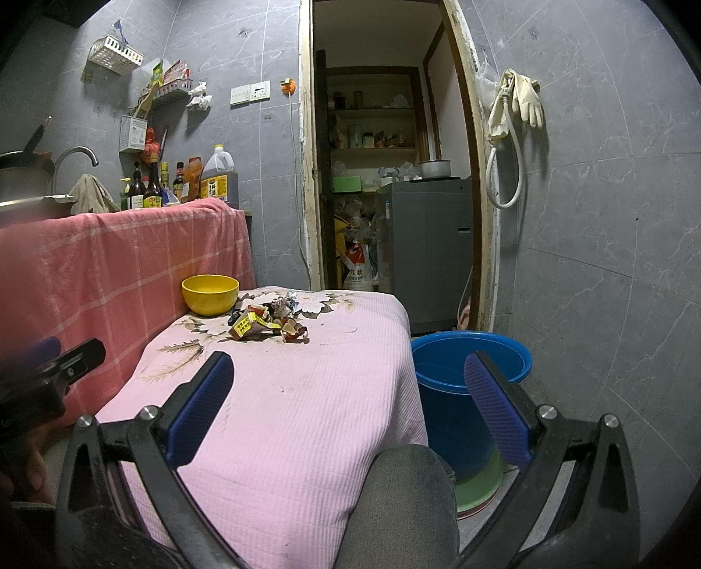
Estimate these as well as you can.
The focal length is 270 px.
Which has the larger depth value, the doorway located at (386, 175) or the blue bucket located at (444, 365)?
doorway
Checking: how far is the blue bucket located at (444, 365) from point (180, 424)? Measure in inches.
25.1
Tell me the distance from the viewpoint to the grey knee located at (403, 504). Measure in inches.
6.8
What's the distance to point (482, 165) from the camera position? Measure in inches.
36.3
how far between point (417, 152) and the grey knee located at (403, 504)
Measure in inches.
93.4
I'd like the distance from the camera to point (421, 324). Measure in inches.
57.3
